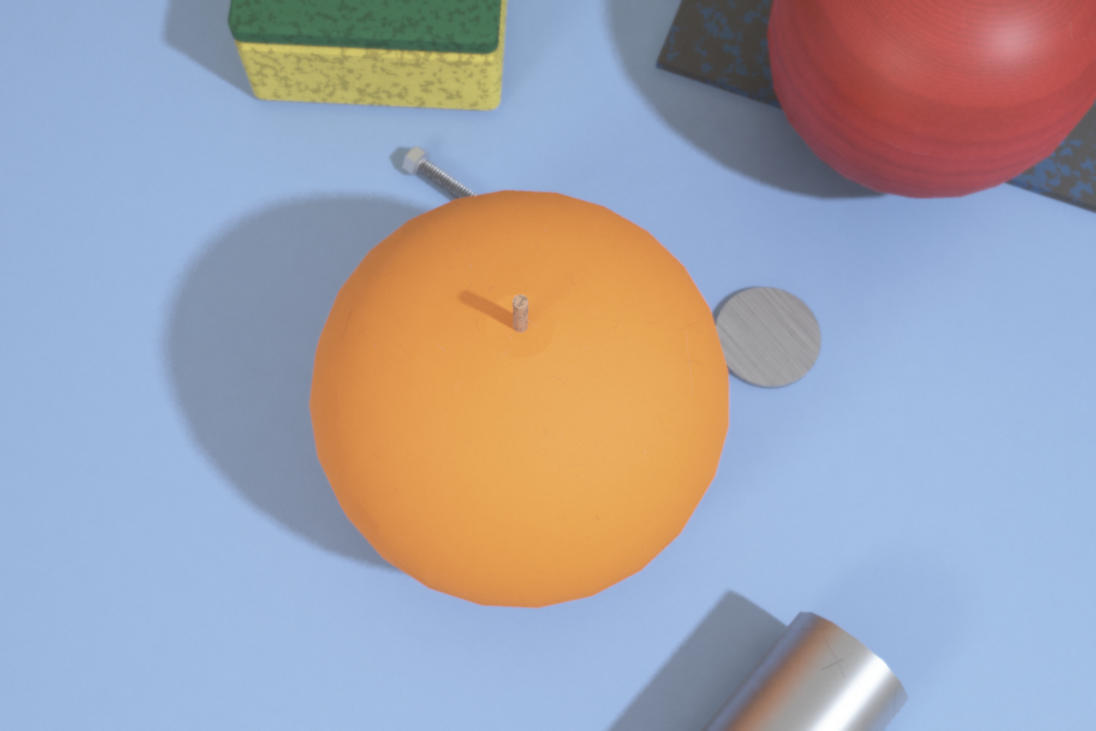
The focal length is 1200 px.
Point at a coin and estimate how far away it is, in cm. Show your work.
Position in the image: (768, 337)
Edges: (756, 287), (784, 386)
Apparent size = sqrt((784 - 756)^2 + (386 - 287)^2) = 103 px
True size ≈ 2.5 cm
Distance = focal length * true size / apparent size = 1200 * 2.5 / 103 = 29.1 cm
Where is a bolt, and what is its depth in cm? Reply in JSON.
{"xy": [435, 174], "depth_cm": 28.9}
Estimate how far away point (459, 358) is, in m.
0.200
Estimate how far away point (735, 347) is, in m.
0.278
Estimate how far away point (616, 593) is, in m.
0.260
